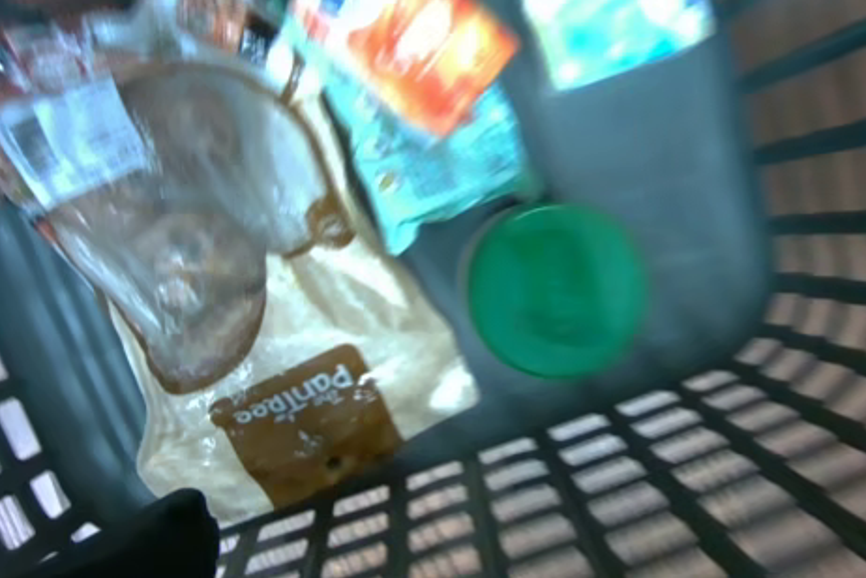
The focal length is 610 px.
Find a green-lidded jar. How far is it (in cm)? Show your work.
Position in the image: (553, 274)
Edge pixels: (555, 205), (555, 378)
Span in the image = 378 - 205 = 173 px
True span ≈ 6.5 cm
Depth = focal length × true span / span in the image = 610 × 6.5 / 173 = 22.9 cm
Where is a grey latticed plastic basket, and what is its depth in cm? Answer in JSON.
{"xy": [848, 167], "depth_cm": 25.0}
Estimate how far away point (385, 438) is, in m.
0.30
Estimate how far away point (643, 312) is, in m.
0.32
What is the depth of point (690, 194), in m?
0.31
